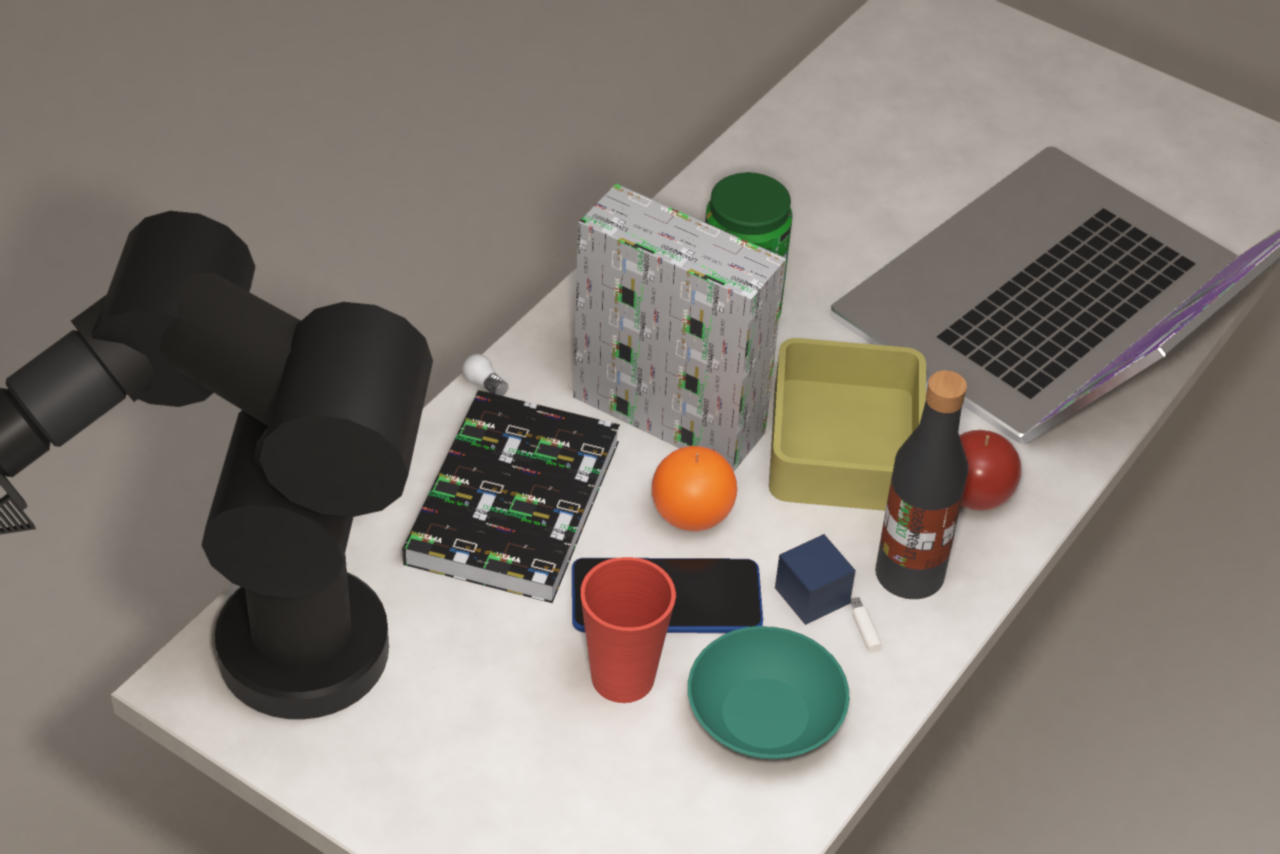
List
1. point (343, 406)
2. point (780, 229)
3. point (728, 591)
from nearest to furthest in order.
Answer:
point (343, 406) → point (728, 591) → point (780, 229)

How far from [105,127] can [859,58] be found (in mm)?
1444

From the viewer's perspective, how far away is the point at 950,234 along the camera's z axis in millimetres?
2259

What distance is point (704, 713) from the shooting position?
184.6cm

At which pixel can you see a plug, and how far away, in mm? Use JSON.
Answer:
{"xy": [865, 626], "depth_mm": 1922}

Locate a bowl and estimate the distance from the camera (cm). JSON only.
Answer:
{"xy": [768, 692], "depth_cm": 188.1}

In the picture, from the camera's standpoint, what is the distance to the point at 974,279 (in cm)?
221.6

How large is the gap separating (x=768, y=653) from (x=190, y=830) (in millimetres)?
1004

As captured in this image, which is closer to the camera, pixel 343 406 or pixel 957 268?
pixel 343 406

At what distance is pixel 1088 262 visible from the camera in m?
2.239

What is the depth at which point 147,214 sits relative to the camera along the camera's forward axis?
10.960 ft

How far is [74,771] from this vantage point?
2.683m

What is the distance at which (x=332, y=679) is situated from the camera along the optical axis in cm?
183.3

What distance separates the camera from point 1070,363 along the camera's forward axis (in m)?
2.142

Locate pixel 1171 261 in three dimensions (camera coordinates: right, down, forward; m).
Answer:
(0.516, -0.161, 2.245)

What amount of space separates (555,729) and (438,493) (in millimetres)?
252

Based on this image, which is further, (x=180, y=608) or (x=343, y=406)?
(x=180, y=608)

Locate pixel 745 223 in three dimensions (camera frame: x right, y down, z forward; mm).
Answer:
(94, -181, 2063)

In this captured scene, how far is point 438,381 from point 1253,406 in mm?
1114
